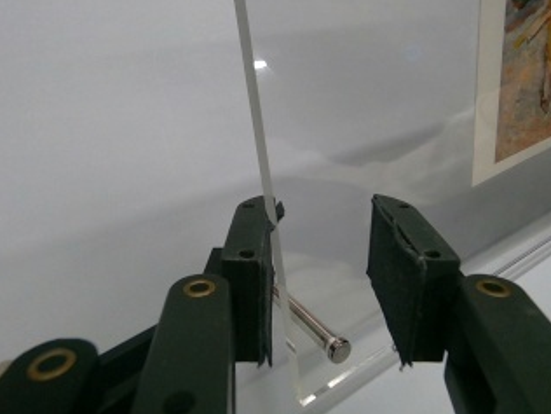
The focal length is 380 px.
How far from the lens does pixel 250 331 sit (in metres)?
0.080

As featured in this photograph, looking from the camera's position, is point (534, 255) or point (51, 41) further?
point (51, 41)

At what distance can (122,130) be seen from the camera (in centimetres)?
20.4

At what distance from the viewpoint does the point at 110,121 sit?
0.206 m

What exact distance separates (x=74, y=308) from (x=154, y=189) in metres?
0.064

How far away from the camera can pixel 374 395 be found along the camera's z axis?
5.53 inches

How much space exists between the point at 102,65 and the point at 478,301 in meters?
0.243

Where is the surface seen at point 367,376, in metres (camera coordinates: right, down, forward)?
(0.036, 0.065, 0.145)

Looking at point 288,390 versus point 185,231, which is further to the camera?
point 185,231

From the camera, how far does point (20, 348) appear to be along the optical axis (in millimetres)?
131

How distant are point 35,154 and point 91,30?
11.7 cm

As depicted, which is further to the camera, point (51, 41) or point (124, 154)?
point (51, 41)

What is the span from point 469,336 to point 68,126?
8.07 inches

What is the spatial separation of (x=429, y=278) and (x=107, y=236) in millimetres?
136

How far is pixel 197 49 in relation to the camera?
0.263 metres

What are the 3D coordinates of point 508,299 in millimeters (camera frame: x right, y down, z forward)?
(43, 17, 68)

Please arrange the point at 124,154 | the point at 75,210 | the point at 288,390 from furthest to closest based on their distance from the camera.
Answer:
the point at 124,154 > the point at 75,210 > the point at 288,390

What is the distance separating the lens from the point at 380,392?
0.142 m

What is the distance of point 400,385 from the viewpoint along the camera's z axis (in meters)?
0.145

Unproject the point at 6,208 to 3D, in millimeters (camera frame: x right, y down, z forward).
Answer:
(-115, 1, 163)

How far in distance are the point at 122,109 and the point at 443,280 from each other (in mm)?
196

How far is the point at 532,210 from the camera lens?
0.781ft

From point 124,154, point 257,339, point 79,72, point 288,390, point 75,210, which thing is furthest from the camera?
point 79,72
